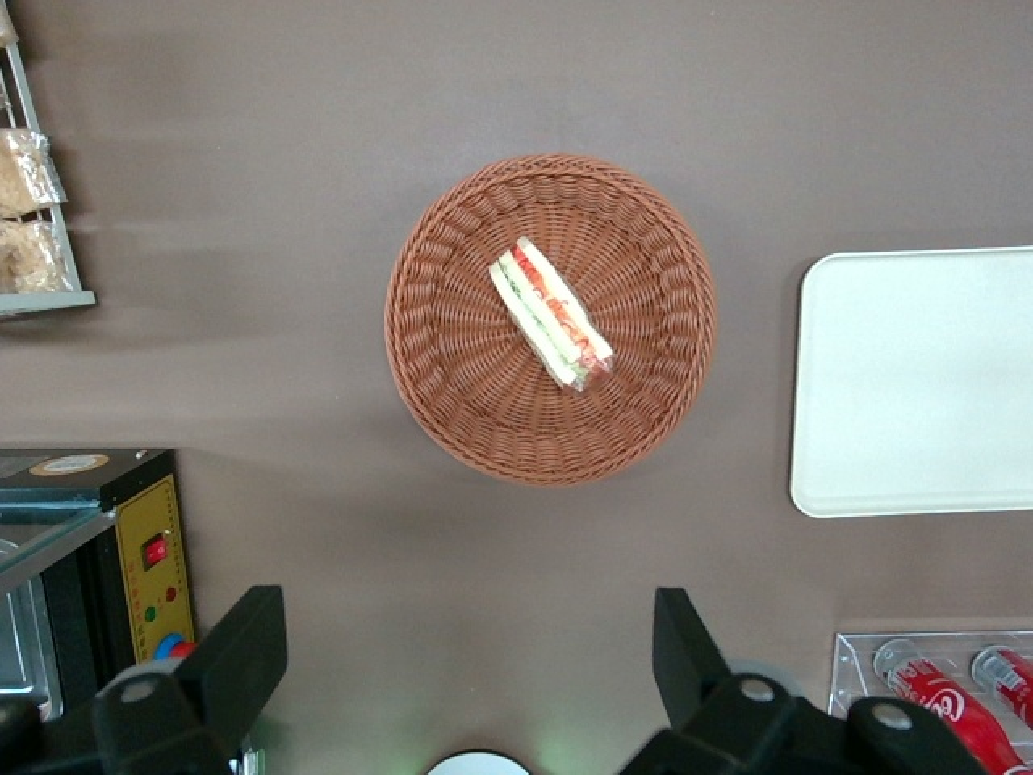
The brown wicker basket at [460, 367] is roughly 289 millimetres across.
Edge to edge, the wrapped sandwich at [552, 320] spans 52 millimetres.
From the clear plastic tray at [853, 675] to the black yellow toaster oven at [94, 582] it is 759 millimetres.
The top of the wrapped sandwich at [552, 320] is 132 millimetres above the table.
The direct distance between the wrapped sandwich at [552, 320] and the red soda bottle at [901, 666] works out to 542 millimetres.
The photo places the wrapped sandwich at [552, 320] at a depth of 506 millimetres.
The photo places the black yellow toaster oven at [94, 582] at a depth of 523 millimetres.
